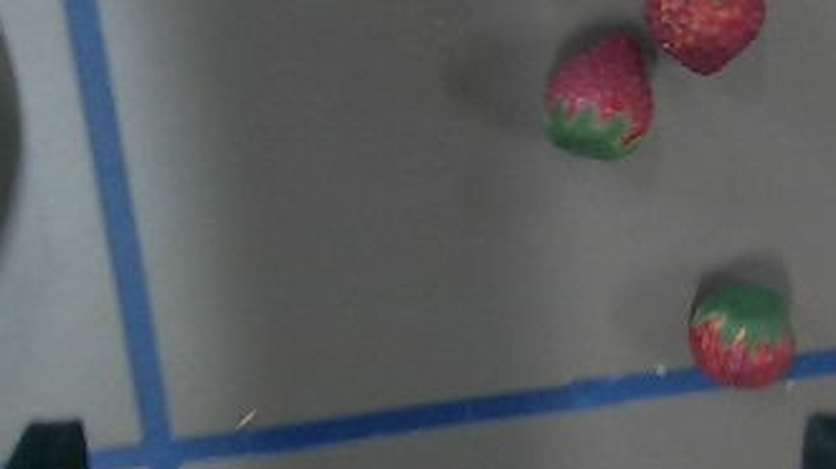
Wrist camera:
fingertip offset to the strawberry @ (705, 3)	7.8 cm to the right, then 4.6 cm up, then 17.3 cm forward
